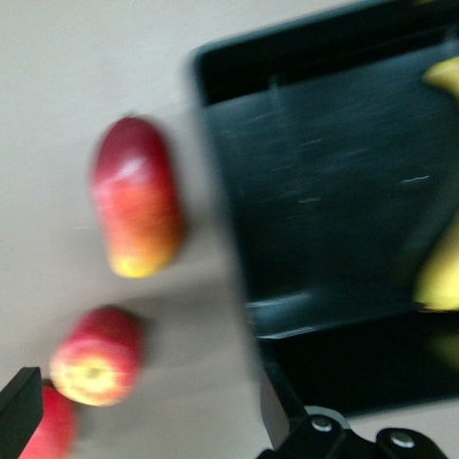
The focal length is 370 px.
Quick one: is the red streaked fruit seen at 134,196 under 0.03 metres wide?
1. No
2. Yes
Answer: 1
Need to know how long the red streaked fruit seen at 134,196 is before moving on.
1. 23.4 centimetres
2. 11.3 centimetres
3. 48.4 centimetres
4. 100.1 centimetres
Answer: 2
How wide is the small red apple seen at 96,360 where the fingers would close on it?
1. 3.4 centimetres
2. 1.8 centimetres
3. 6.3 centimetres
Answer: 3
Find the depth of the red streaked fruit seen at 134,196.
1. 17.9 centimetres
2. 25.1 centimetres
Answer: 2
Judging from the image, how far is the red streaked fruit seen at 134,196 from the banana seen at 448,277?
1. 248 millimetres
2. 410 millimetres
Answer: 1
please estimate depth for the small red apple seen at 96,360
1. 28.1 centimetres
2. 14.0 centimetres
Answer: 1
